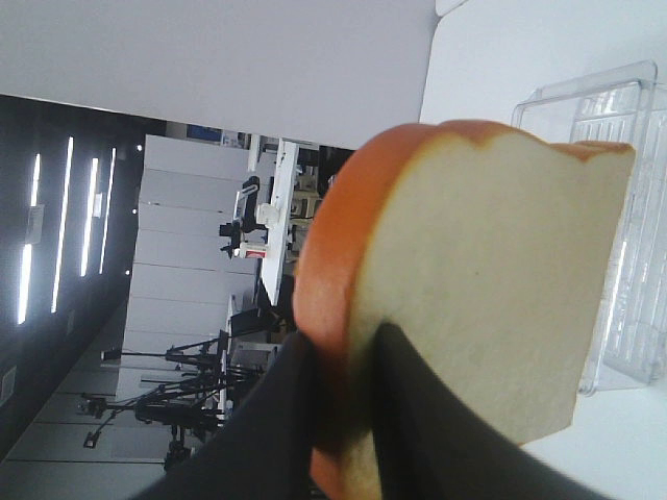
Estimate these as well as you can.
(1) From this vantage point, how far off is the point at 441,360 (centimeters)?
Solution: I'd estimate 12.2 cm.
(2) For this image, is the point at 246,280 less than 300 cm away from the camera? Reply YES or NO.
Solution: NO
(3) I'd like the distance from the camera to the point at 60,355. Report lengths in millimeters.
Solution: 5132 mm.
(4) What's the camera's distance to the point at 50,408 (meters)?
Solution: 4.783 m.
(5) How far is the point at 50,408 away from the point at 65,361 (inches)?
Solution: 19.5 in
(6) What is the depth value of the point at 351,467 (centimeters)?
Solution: Approximately 10.3 cm.
